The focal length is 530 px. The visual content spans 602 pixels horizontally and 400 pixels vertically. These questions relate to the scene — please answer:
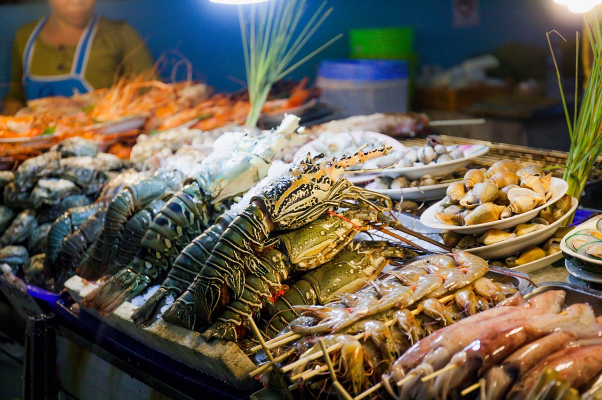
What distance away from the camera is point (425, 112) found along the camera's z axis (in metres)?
6.93

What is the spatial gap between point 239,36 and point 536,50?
362 cm

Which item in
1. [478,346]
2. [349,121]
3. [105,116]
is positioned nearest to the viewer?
[478,346]

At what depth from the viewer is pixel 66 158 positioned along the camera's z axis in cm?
378

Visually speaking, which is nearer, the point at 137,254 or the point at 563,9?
the point at 137,254

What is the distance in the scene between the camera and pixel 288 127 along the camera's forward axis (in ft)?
9.22

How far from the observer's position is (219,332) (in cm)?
196

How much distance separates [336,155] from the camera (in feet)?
9.55

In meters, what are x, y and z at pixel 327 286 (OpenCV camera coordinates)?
(0.10, 0.34, 2.05)

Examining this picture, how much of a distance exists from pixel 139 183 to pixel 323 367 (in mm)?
1901

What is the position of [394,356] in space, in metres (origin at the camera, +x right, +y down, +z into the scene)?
(0.27, 0.45, 1.53)

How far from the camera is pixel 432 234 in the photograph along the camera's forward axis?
2.44 metres

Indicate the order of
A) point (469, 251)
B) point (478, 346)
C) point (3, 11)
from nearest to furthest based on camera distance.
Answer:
1. point (478, 346)
2. point (469, 251)
3. point (3, 11)

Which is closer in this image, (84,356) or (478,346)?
(478,346)

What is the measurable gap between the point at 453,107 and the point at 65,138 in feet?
16.1

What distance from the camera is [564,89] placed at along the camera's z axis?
583cm

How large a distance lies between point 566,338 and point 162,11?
19.7 feet

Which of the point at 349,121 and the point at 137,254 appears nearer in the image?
the point at 137,254

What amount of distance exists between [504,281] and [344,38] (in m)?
5.27

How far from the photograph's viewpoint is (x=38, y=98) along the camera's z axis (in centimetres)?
603

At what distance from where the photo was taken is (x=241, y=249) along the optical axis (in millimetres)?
2070

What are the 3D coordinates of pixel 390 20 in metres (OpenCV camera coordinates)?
(1.19, -2.39, 7.01)

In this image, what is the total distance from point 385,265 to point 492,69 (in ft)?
18.3
